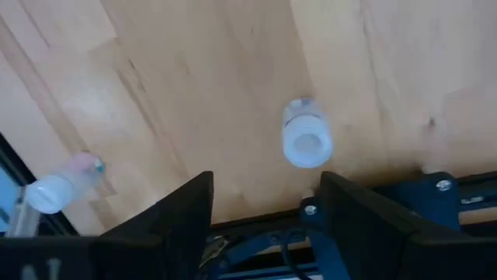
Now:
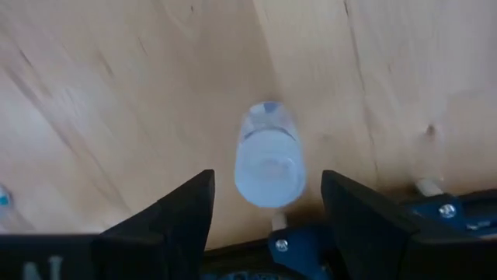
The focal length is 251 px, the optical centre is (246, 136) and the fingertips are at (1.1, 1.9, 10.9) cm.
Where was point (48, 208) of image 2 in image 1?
[129, 177]
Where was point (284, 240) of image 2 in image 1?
[312, 206]
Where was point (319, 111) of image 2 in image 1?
[343, 105]
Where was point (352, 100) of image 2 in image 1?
[368, 96]
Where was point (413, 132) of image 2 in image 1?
[417, 124]
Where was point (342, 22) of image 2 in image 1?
[359, 28]
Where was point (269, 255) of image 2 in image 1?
[300, 218]
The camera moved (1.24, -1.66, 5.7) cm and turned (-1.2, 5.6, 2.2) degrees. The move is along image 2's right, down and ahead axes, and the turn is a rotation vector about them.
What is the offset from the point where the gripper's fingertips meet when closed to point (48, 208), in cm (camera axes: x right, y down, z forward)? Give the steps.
Same point in image 1: (129, 177)
Lens distortion: small
Corrected for the turn = (129, 177) rotated by (1.2, -5.6, -2.2) degrees = (100, 179)
Disparity in x = 100 − 48 = 52 px
Pixels from centre = 100 − 246 = -146 px
Depth = (focal length × move right − pixels from centre × move ahead) ÷ disparity = (251 × 1.24 − (-146) × 5.7) ÷ 52 = (311.24 − (-832.2)) ÷ 52 = 1143.44 ÷ 52 = 22.0 cm
Right of the camera ≈ -17.7 cm
Down from the camera ≈ 6.4 cm
Offset = (right, down, depth) − fingertips = (-17.7, 6.4, 22.0) − (1.1, 1.9, 10.9) = (-18.8, 4.5, 11.1) cm
Between the fingers? no
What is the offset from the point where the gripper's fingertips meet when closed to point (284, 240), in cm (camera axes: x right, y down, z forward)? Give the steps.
Same point in image 1: (312, 206)
Lens distortion: small
Corrected for the turn = (312, 206) rotated by (1.2, -5.6, -2.2) degrees = (289, 197)
Disparity in y = 197 − 240 = -43 px
Pixels from centre = 197 − 136 = 61 px
Depth = (focal length × move down − pixels from centre × move ahead) ÷ disparity = (251 × (-1.66) − 61 × 5.7) ÷ (-43) = (-416.66 − 347.7) ÷ (-43) = -764.36 ÷ (-43) = 17.8 cm
Right of the camera = (x − centre x) × depth ÷ focal length = (284 − 246) × 17.8 ÷ 251 = 2.7 cm
Down from the camera = (y − centre y) × depth ÷ focal length = (240 − 136) × 17.8 ÷ 251 = 7.4 cm
Offset = (right, down, depth) − fingertips = (2.7, 7.4, 17.8) − (1.1, 1.9, 10.9) = (1.6, 5.5, 6.9) cm
Between the fingers? no
